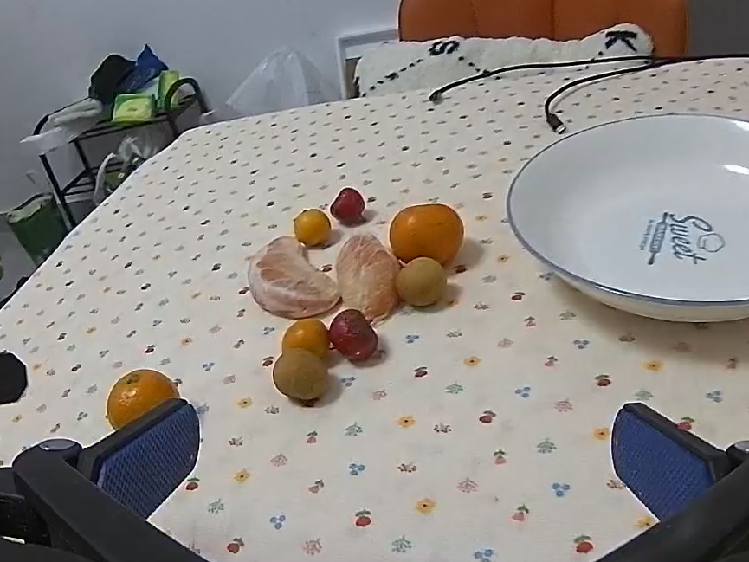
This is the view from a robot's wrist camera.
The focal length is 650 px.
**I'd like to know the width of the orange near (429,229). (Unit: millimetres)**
30

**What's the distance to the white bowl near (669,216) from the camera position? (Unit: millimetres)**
373

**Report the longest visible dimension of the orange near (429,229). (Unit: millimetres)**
43

